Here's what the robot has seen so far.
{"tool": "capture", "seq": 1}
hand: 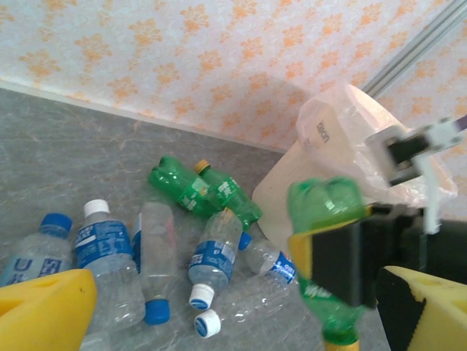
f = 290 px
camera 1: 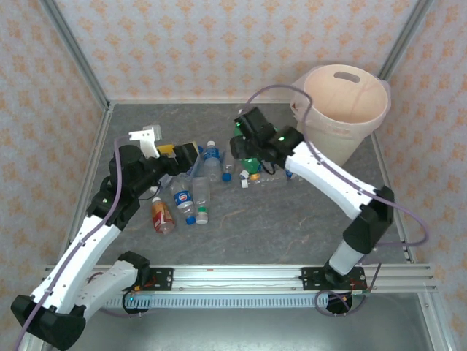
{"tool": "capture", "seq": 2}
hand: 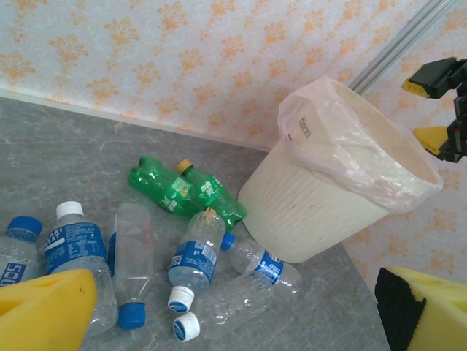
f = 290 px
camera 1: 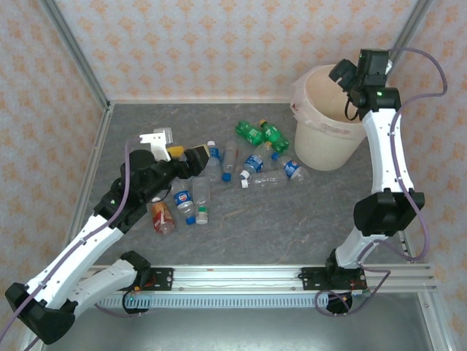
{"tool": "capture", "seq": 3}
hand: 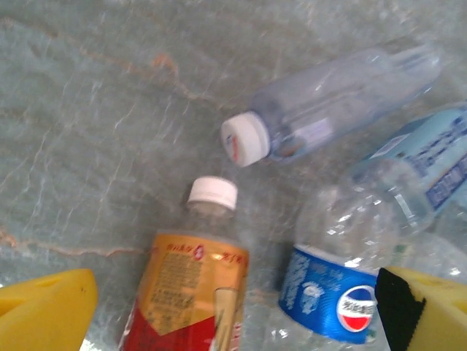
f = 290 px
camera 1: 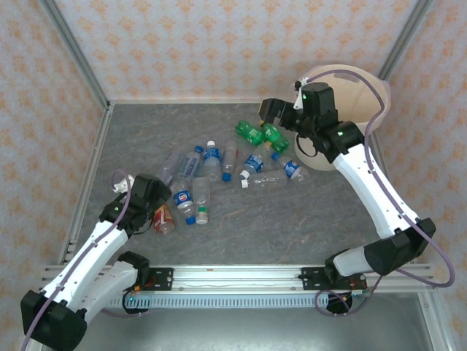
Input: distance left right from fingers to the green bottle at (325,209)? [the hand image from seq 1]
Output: 7.1 centimetres to the right
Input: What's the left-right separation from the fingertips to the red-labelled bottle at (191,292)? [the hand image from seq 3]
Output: 2.0 centimetres to the left
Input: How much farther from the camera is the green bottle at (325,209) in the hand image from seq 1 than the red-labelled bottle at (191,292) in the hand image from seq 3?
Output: 8.2 centimetres
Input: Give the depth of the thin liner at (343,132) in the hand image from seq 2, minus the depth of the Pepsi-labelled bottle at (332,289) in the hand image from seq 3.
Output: 24.4 centimetres
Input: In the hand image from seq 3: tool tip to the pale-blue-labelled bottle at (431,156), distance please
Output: Around 17.8 centimetres
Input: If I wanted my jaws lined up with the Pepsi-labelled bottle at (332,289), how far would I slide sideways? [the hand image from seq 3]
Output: 5.7 centimetres to the right
